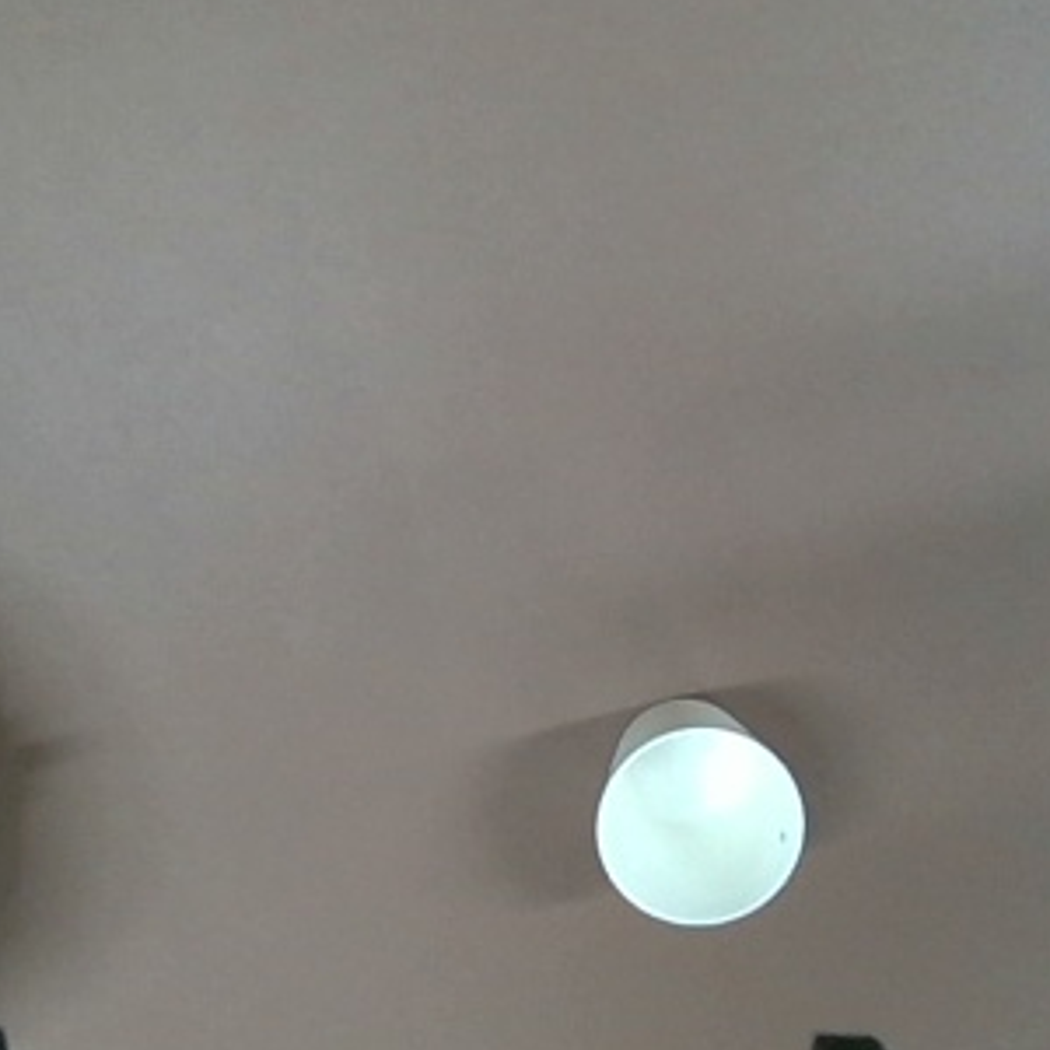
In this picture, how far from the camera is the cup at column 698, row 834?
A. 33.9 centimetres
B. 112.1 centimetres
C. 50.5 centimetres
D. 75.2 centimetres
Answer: C
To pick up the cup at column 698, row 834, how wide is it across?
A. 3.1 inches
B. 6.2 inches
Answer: A
